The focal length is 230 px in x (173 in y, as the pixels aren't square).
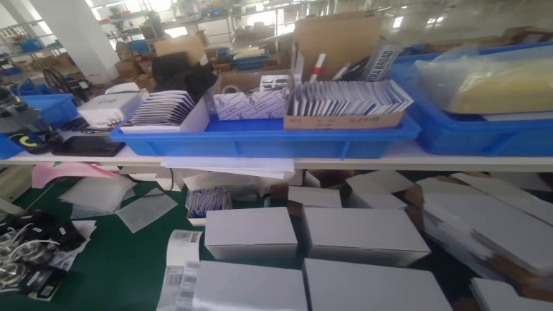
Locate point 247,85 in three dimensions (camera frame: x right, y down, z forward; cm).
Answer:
(-6.2, -20.3, 49.4)

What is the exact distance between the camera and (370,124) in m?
0.312

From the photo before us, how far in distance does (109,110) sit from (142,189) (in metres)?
0.606

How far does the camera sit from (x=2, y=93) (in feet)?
0.945

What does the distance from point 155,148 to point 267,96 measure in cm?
23.7

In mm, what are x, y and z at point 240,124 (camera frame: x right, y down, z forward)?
(-71, -81, 451)

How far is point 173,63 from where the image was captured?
428 millimetres

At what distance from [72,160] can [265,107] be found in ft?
1.431

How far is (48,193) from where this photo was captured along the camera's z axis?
84.2 centimetres

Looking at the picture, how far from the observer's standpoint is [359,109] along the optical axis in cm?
30.3

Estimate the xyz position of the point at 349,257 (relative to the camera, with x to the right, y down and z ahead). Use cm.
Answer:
(15.4, 30.9, 62.1)

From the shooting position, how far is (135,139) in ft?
1.081

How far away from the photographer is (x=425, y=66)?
0.440m

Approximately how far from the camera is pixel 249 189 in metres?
0.864

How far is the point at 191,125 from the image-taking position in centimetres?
36.5

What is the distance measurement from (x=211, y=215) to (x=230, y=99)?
0.426 metres
